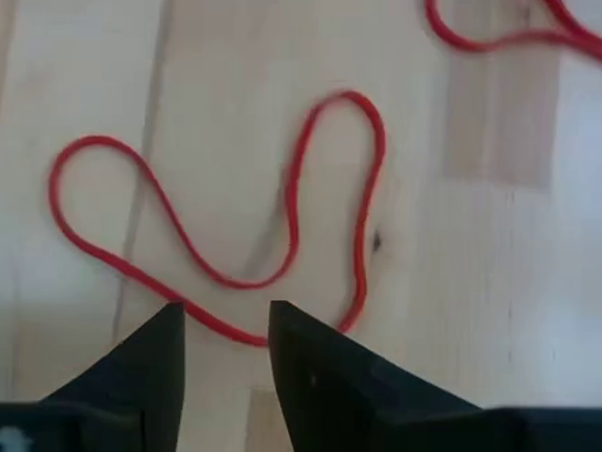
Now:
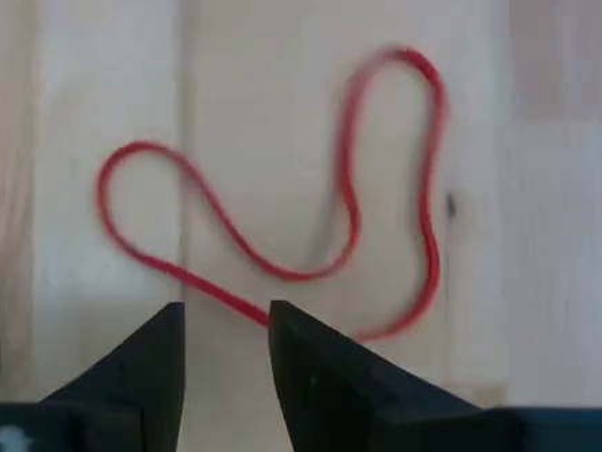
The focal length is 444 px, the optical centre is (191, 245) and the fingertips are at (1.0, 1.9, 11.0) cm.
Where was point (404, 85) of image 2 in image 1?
[352, 123]
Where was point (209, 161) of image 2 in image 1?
[167, 166]
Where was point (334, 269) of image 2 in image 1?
[272, 281]
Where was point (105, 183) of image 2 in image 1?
[61, 171]
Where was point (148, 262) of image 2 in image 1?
[93, 254]
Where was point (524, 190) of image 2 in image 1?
[441, 234]
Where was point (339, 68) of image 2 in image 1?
[297, 102]
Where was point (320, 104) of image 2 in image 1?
[275, 128]
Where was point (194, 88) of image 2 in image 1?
[161, 94]
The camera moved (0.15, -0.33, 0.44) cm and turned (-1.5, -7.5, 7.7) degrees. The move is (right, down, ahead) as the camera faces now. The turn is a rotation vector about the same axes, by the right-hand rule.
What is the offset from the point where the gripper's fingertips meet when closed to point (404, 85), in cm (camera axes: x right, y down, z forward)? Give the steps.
In image 1: (352, 123)
Lens distortion: small
Without the rotation = (352, 123) rotated by (1.5, 7.5, -7.7) degrees = (403, 77)
Disparity in y = 77 - 85 = -8 px, too small to triangulate
Depth ≈ 12.4 cm
Right of the camera = (x - centre x) × depth / focal length = (404 - 191) × 12.4 / 444 = 5.9 cm
Down from the camera = (y - centre y) × depth / focal length = (85 - 245) × 12.4 / 444 = -4.5 cm
From the fingertips = (right, down, depth) - fingertips = (5.9, -4.5, 12.4) - (1.0, 1.9, 11.0) = (4.9, -6.4, 1.4) cm
Between the fingers? no
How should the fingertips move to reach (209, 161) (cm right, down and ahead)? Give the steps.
In image 1: (167, 166)
Lens distortion: small
Without the rotation = (167, 166) rotated by (1.5, 7.5, -7.7) degrees = (214, 154)
Disparity in y = 154 - 161 = -7 px, too small to triangulate
Depth ≈ 12.6 cm
Right of the camera = (x - centre x) × depth / focal length = (209 - 191) × 12.6 / 444 = 0.5 cm
Down from the camera = (y - centre y) × depth / focal length = (161 - 245) × 12.6 / 444 = -2.4 cm
From the fingertips = (right, down, depth) - fingertips = (0.5, -2.4, 12.6) - (1.0, 1.9, 11.0) = (-0.5, -4.3, 1.6) cm
Between the fingers? no
